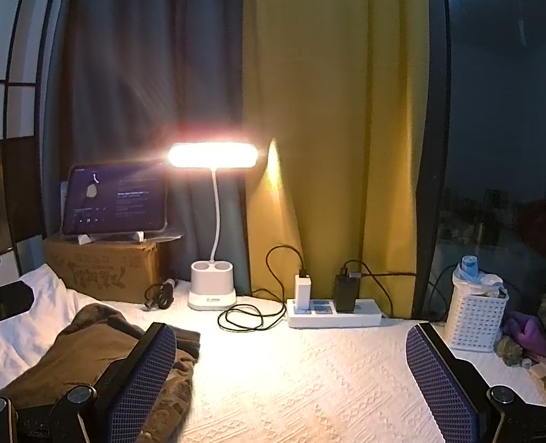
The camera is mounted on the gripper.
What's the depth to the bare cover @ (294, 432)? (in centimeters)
about 33.8 centimetres
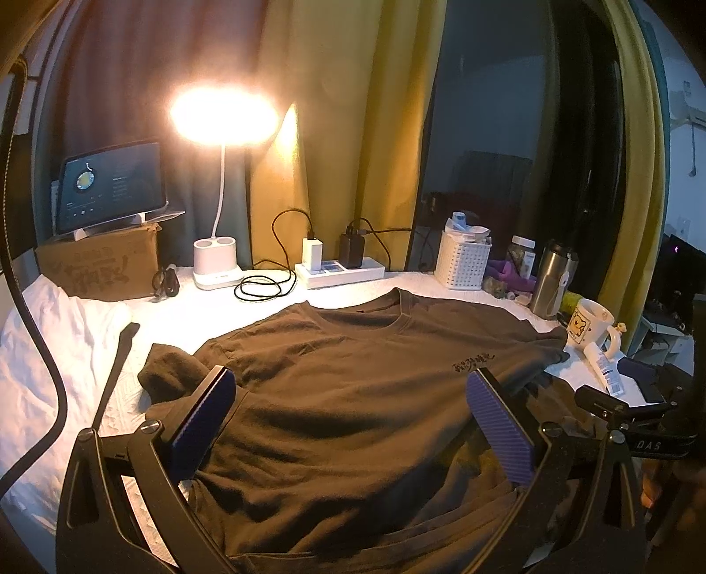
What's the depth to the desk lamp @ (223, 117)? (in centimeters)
about 33.3 centimetres
